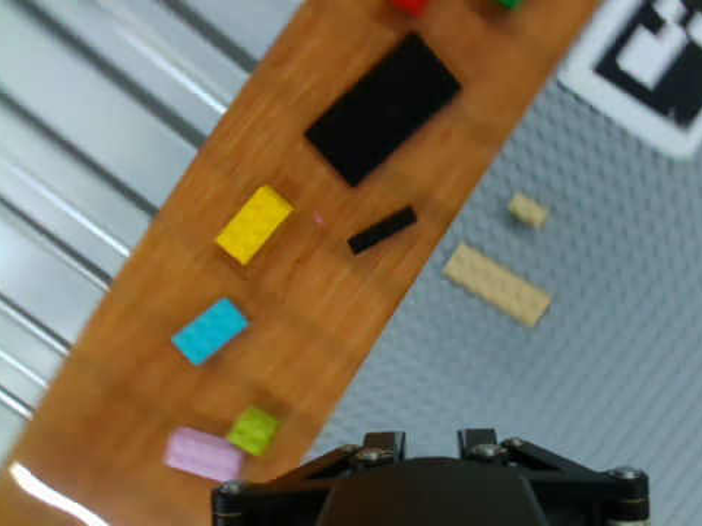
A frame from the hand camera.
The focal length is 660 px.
- How far should the jaws open to grab the black block at <378, 114>?
- 0.030 m
- I need the width of the green Lego block at <250, 433>.
- 0.018 m
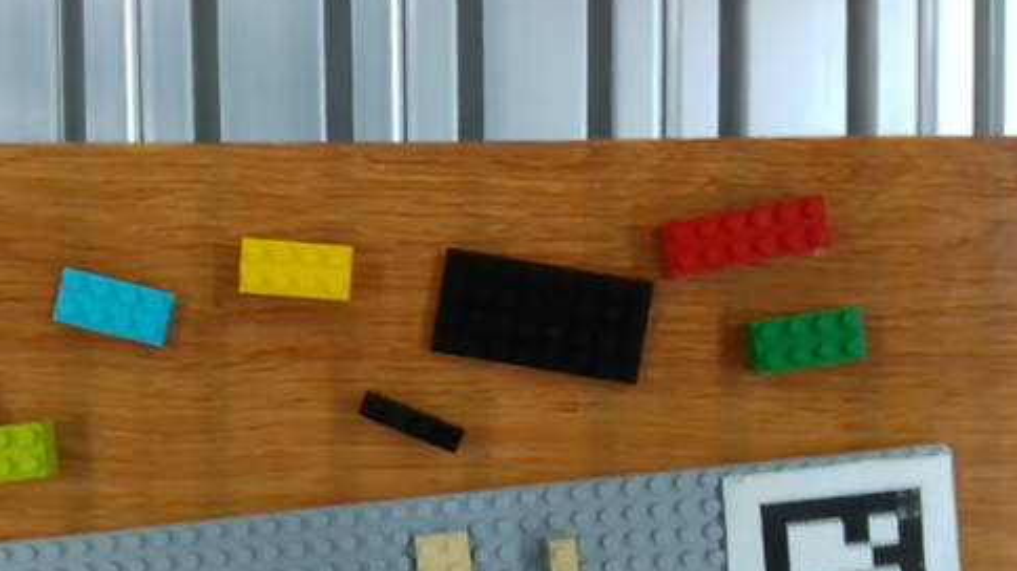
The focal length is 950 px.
- How far should the jaws open to grab the red block at <763, 231>?
- 0.015 m
